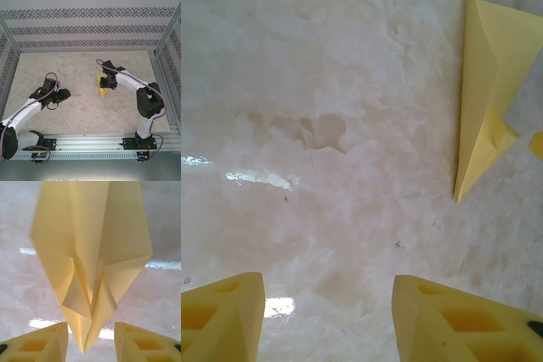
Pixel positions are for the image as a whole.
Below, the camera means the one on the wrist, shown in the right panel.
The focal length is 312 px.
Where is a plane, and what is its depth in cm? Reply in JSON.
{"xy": [485, 86], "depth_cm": 28.4}
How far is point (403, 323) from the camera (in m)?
0.082
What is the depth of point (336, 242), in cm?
23.6
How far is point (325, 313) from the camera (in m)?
0.237
